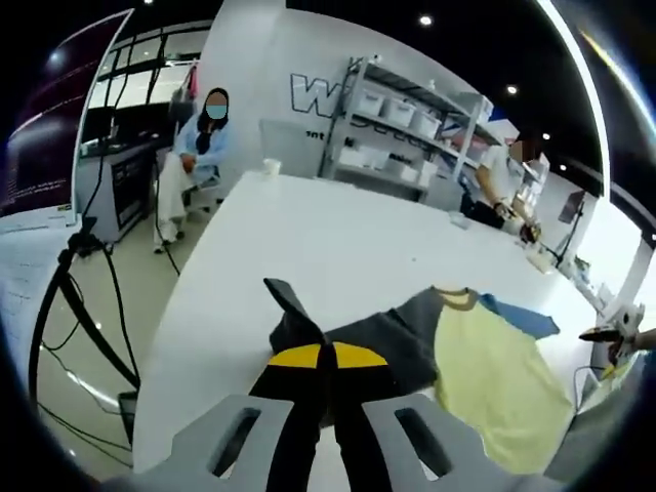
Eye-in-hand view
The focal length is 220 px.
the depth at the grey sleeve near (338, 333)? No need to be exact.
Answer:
About 26 centimetres
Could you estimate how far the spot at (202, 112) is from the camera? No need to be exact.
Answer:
About 126 centimetres
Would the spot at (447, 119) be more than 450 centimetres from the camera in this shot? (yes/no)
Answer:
No
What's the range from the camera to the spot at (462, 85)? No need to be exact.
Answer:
About 221 centimetres
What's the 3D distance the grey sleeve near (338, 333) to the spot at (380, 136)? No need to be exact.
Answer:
About 274 centimetres
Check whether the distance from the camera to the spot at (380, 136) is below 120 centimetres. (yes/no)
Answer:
No
